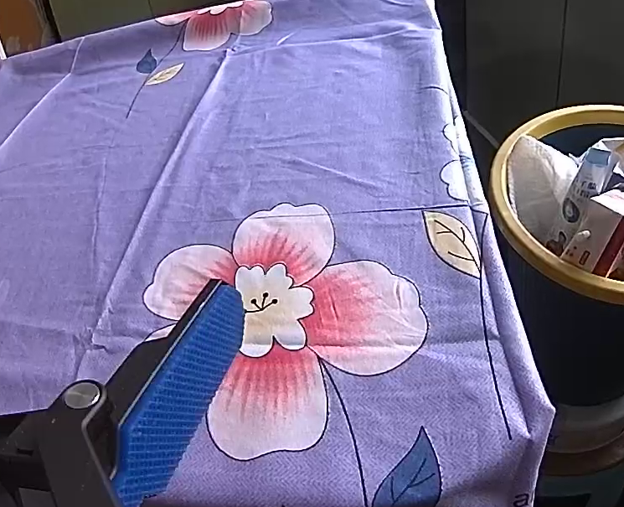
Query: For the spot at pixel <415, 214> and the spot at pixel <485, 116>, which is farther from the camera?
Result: The spot at pixel <485, 116> is more distant.
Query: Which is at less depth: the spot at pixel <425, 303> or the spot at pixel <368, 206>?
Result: The spot at pixel <425, 303> is closest.
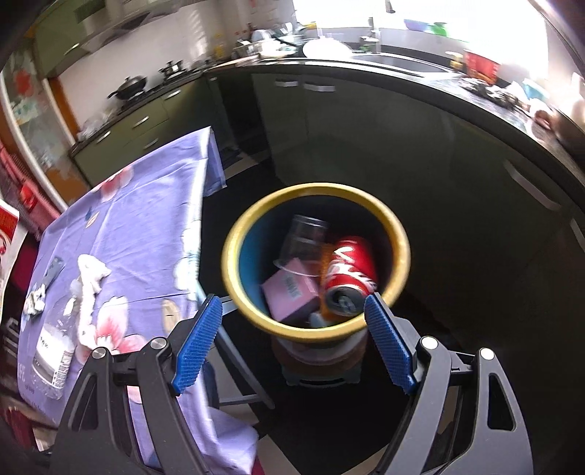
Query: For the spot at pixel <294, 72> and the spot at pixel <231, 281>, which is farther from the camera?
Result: The spot at pixel <294, 72> is more distant.
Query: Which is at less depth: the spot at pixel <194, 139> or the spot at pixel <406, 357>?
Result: The spot at pixel <406, 357> is closest.
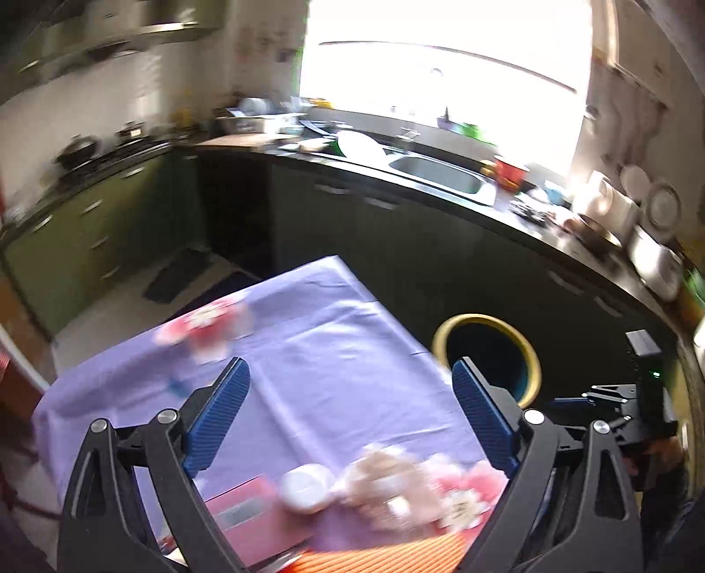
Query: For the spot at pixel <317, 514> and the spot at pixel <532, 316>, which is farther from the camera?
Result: The spot at pixel <532, 316> is more distant.
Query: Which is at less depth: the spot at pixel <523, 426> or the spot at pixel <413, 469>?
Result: The spot at pixel <523, 426> is closest.
